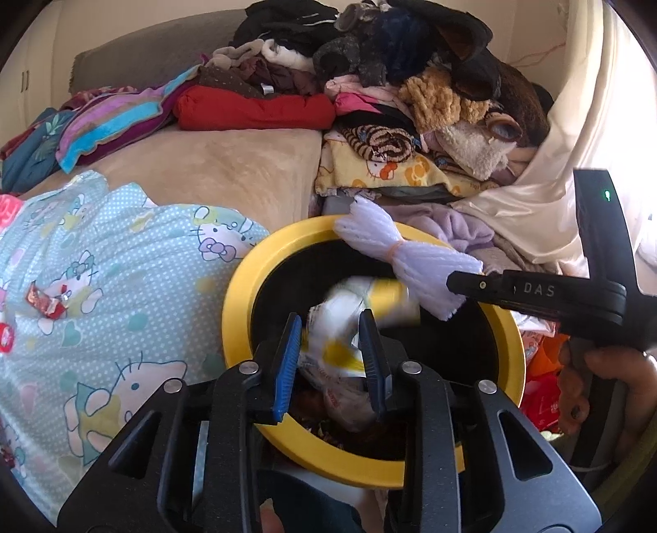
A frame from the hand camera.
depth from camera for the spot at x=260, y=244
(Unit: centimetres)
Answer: Roughly 22.0 centimetres.
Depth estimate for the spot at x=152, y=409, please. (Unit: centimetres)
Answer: It's about 5.1 centimetres away.
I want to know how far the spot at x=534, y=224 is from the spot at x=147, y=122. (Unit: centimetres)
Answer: ~117.8 centimetres
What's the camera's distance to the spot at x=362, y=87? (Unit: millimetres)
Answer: Roughly 651 millimetres from the viewpoint.
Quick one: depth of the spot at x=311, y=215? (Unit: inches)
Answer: 32.6 inches or so.
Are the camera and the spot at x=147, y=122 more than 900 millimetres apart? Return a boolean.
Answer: False
